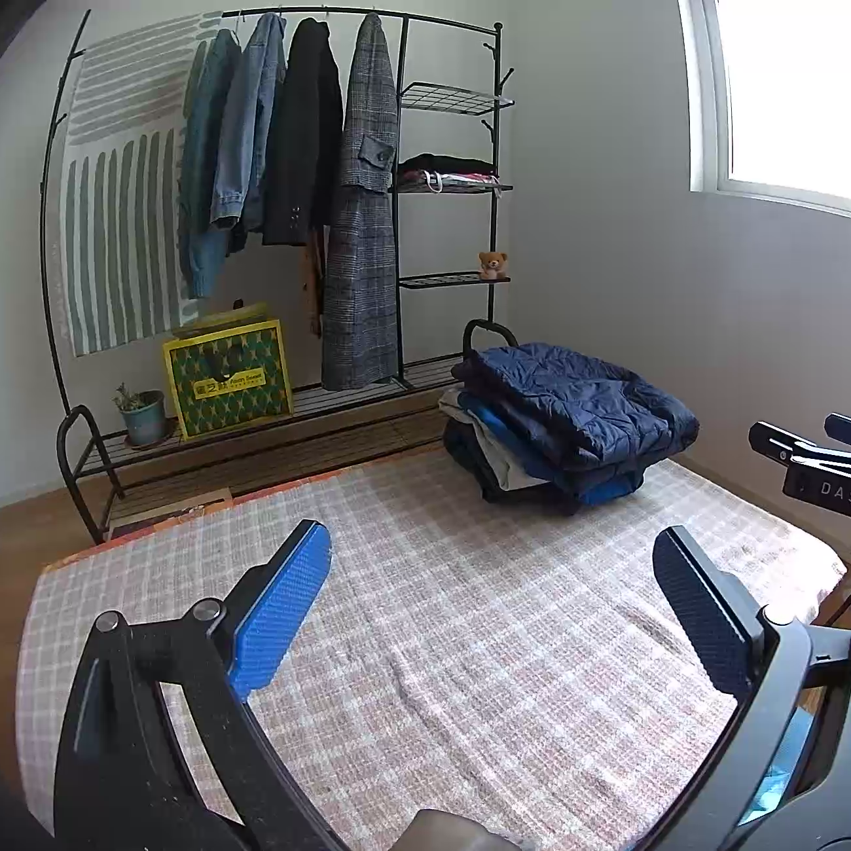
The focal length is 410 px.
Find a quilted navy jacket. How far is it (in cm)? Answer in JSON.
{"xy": [586, 412], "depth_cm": 55.5}
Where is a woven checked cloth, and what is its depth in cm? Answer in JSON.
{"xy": [499, 666], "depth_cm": 34.8}
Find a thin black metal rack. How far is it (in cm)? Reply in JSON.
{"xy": [412, 382], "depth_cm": 128.8}
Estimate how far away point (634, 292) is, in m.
1.288
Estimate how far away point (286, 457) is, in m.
1.190
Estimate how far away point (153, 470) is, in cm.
104.2
